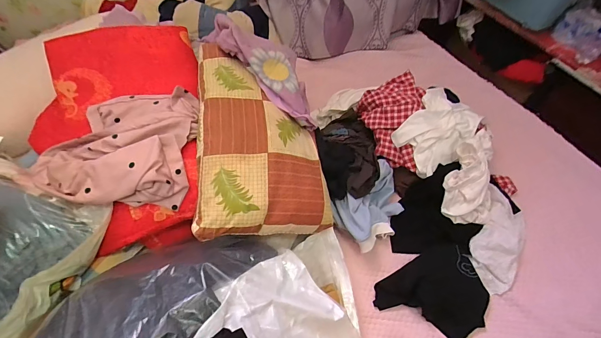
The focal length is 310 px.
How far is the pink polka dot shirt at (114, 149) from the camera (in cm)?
76.9
